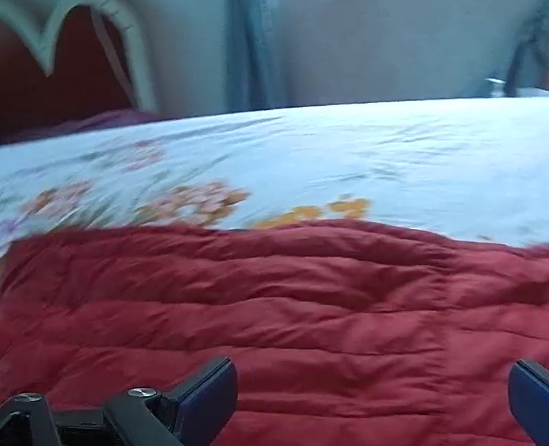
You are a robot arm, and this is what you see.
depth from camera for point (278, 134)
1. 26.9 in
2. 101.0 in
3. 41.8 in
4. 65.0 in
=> 1. 26.9 in
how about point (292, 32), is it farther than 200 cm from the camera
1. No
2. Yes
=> 1. No
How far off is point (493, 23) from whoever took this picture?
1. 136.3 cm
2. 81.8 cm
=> 1. 136.3 cm
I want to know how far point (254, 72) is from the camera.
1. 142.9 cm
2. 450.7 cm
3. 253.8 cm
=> 1. 142.9 cm
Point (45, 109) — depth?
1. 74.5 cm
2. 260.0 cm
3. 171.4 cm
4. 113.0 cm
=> 3. 171.4 cm
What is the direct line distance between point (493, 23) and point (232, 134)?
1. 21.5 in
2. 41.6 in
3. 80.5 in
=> 2. 41.6 in
